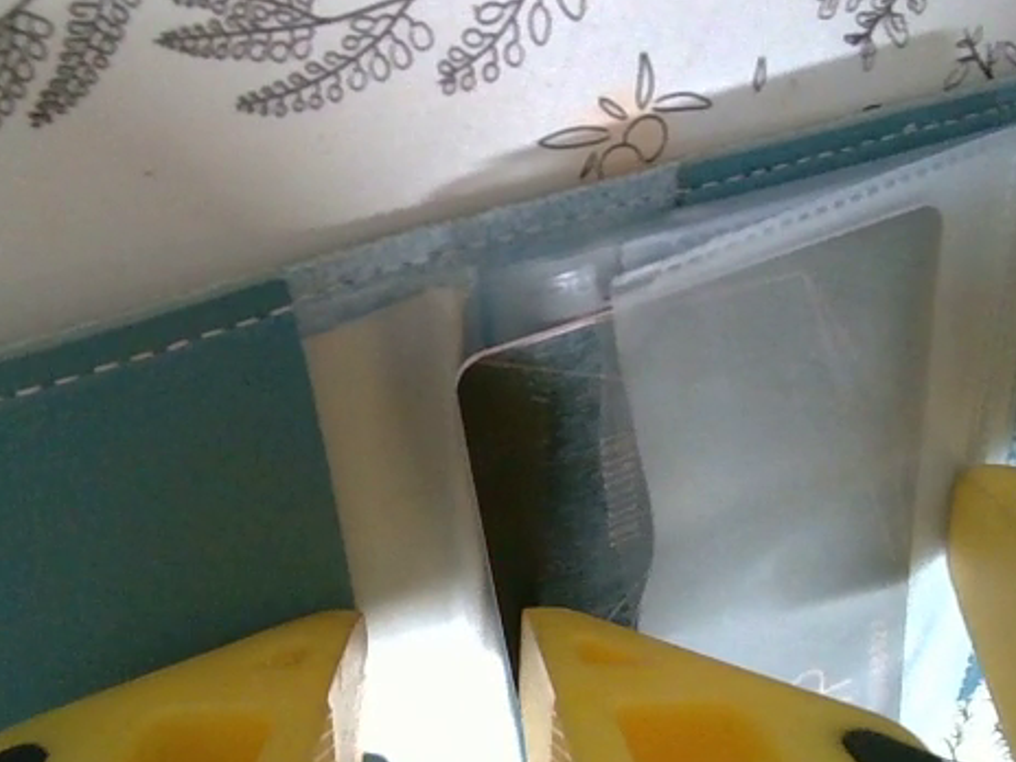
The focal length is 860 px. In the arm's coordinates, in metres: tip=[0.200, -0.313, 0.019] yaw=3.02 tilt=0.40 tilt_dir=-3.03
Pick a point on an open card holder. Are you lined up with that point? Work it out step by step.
Open card holder: at (22, 530)
Going straight down, the gripper lands at: (432, 633)
Error right in the picture ≈ -0.038 m
Error up in the picture ≈ 0.024 m
Picture right, in the arm's axes = (cos(yaw), sin(yaw)) = (cos(3.02), sin(3.02)) = (-0.993, 0.121)
Picture up, in the arm's axes = (-sin(yaw), cos(yaw)) = (-0.121, -0.993)
Move = error right × picture right + error up × picture up = -0.038 × (-0.993, 0.121) + 0.024 × (-0.121, -0.993) = (0.035, -0.028) m
Target = tip + move = (0.200, -0.313) + (0.035, -0.028) = (0.235, -0.341) m
Length of the move = √(0.035² + (-0.028)²) = 0.045 m
Lined up (within 0.02 m)? 0.045 ≥ 0.02, so no
